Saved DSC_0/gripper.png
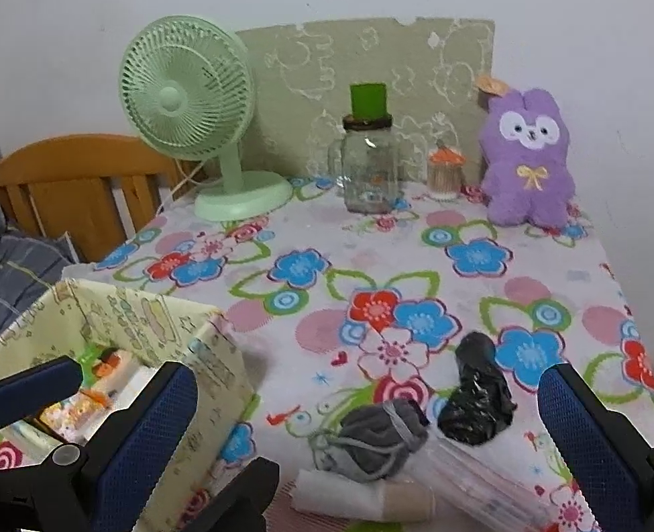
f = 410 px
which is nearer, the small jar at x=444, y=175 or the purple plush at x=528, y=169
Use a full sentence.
Between the small jar at x=444, y=175 and the purple plush at x=528, y=169, the one closer to the camera is the purple plush.
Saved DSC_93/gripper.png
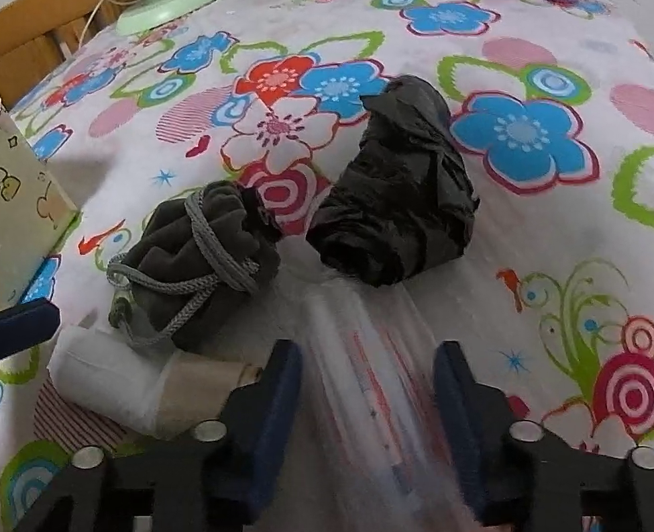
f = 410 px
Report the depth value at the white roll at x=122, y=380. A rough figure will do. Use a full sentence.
As far as I can tell, the white roll at x=122, y=380 is 126 mm from the camera.
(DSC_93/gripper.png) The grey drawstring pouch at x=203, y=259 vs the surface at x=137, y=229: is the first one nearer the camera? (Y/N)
Y.
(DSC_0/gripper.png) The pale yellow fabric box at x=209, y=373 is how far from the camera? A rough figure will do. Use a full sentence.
Along the camera's viewing axis, the pale yellow fabric box at x=209, y=373 is 276 mm out.
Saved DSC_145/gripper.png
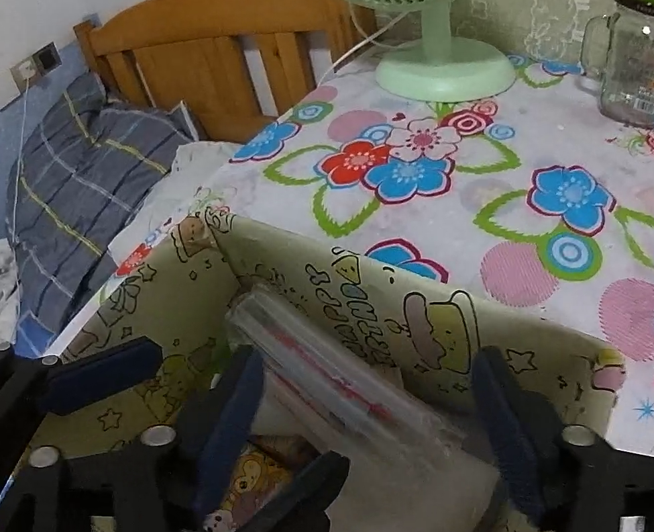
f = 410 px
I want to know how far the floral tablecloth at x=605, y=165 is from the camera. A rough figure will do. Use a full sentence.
The distance from the camera to the floral tablecloth at x=605, y=165 is 303 mm.
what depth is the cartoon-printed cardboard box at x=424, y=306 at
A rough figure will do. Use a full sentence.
The image puts the cartoon-printed cardboard box at x=424, y=306 at a depth of 146 mm.
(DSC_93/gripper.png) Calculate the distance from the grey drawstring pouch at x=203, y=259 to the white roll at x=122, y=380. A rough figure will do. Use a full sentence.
The grey drawstring pouch at x=203, y=259 and the white roll at x=122, y=380 are 51 mm apart.
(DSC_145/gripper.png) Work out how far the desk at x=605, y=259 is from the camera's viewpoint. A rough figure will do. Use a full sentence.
From the lens, the desk at x=605, y=259 is about 241 mm away.
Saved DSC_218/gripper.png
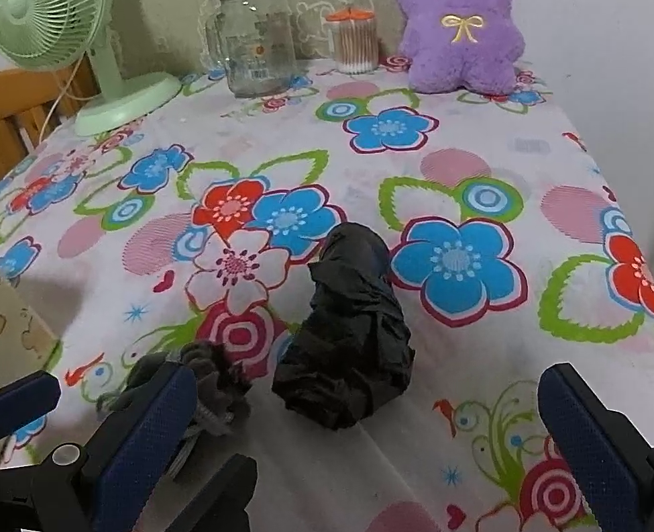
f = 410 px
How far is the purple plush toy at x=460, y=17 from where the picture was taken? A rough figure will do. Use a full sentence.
The purple plush toy at x=460, y=17 is at a depth of 355 mm.
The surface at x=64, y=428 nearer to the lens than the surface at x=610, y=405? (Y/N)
N.
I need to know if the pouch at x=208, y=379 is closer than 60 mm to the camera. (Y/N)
N.
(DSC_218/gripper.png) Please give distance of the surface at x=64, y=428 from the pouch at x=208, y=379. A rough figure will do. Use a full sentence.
The segment joining the surface at x=64, y=428 and the pouch at x=208, y=379 has a length of 110 mm.
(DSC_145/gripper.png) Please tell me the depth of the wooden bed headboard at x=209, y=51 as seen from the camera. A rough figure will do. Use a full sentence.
The z-distance from the camera to the wooden bed headboard at x=209, y=51 is 756 mm.
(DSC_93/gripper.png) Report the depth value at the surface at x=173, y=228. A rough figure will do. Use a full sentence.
Seen from the camera, the surface at x=173, y=228 lies at a depth of 140 mm.
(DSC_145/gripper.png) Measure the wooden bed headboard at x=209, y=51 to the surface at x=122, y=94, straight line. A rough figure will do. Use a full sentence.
Taking depth into account, the wooden bed headboard at x=209, y=51 and the surface at x=122, y=94 are 475 mm apart.
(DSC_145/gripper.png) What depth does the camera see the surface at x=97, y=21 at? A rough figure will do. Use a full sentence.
The distance between the lens and the surface at x=97, y=21 is 917 mm.
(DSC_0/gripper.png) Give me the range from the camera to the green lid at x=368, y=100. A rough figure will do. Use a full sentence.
The green lid at x=368, y=100 has a depth from the camera of 533 mm.
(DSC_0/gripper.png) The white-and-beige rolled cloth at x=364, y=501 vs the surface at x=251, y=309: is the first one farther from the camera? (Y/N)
N.
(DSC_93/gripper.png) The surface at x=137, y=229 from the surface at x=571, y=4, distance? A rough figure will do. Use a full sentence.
The Euclidean distance from the surface at x=137, y=229 to the surface at x=571, y=4 measures 426 mm.
